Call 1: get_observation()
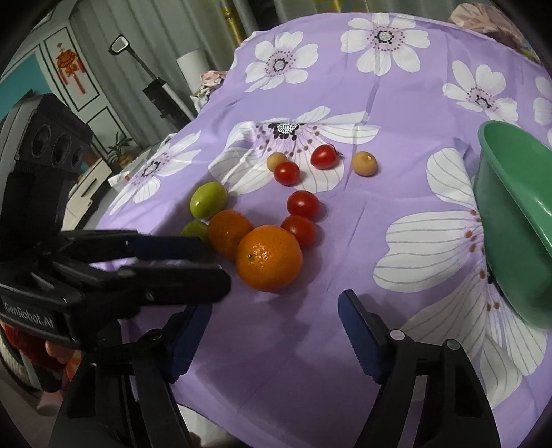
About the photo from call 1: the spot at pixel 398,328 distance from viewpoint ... 4 in
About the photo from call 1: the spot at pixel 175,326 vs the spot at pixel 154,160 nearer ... the spot at pixel 175,326
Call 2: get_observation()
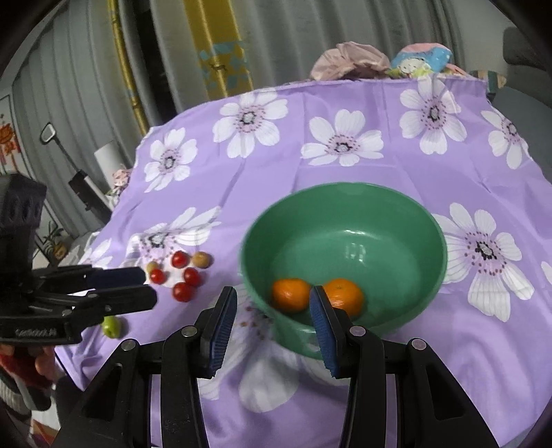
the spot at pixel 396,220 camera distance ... 9 in
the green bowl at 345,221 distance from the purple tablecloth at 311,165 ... 10 in
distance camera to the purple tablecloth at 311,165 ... 20 in
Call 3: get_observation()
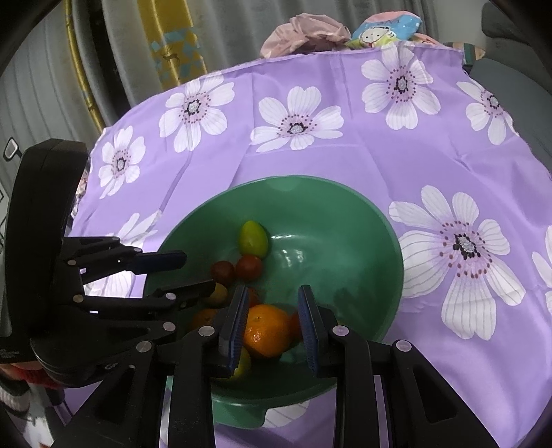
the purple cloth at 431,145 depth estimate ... 15 in
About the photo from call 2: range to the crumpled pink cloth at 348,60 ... 17 in
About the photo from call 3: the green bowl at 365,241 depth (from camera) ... 7 in
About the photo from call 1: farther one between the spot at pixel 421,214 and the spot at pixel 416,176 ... the spot at pixel 416,176
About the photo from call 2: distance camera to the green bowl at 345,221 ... 11 in
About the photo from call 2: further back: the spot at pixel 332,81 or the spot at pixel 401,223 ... the spot at pixel 332,81
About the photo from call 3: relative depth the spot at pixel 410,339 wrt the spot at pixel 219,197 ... -3 in
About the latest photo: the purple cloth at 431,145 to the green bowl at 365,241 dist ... 16 in
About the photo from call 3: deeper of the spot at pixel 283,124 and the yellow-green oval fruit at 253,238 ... the spot at pixel 283,124
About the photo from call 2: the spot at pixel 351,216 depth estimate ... 11 in
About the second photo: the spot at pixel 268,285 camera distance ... 9 in
